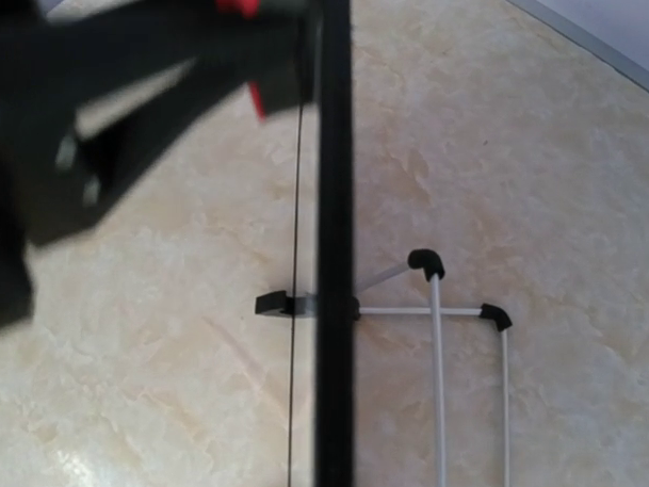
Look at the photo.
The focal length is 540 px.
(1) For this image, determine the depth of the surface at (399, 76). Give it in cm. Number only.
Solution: 46.8
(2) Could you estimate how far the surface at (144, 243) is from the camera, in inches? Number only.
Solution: 17.1
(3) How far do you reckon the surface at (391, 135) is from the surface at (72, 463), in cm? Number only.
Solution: 36.4
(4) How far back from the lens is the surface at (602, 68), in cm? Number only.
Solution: 45.1
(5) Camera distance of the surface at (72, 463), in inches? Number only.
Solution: 14.7
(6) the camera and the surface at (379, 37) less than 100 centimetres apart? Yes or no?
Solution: Yes
